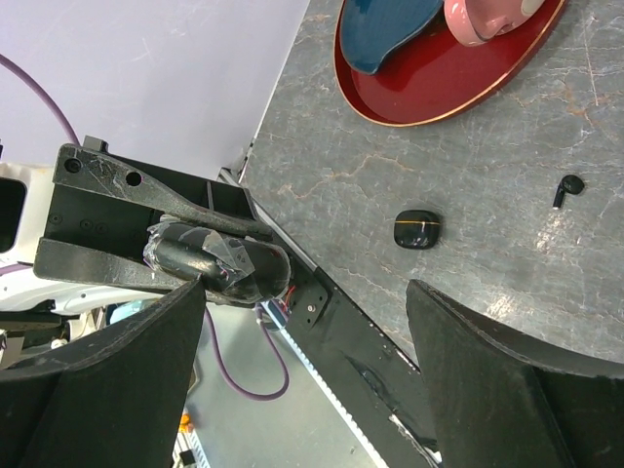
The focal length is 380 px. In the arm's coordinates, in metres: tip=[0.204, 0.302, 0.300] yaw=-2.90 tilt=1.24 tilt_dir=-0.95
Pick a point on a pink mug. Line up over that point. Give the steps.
Pink mug: pixel (473, 19)
Spot straight below the gripper: (541, 300)
Error right in the image ≈ 0.008 m (as if seen from straight overhead; perspective puts the point's pixel left of the landing spot)
Error up in the image ≈ 0.225 m
Image right, in the arm's axes = (cos(yaw), sin(yaw)) = (cos(-2.90), sin(-2.90)) = (-0.971, -0.239)
Image up, in the arm's axes = (-sin(yaw), cos(yaw)) = (0.239, -0.971)
Move = error right × image right + error up × image up = 0.008 × (-0.971, -0.239) + 0.225 × (0.239, -0.971) = (0.046, -0.220) m
Target = tip + move = (0.204, 0.302) + (0.046, -0.220) = (0.250, 0.082) m
Length of the move = √(0.046² + (-0.220)²) = 0.225 m
Already lined up (within 0.02 m)? 0.225 ≥ 0.02, so no
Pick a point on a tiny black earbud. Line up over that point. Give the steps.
Tiny black earbud: pixel (570, 184)
Spot straight below the gripper: (541, 300)
Error right in the image ≈ 0.038 m
Error up in the image ≈ 0.097 m
Image right, in the arm's axes = (cos(yaw), sin(yaw)) = (cos(-2.90), sin(-2.90)) = (-0.971, -0.239)
Image up, in the arm's axes = (-sin(yaw), cos(yaw)) = (0.239, -0.971)
Move = error right × image right + error up × image up = 0.038 × (-0.971, -0.239) + 0.097 × (0.239, -0.971) = (-0.014, -0.103) m
Target = tip + move = (0.204, 0.302) + (-0.014, -0.103) = (0.190, 0.199) m
Length of the move = √((-0.014)² + (-0.103)²) = 0.104 m
Already lined up (within 0.02 m)? 0.104 ≥ 0.02, so no
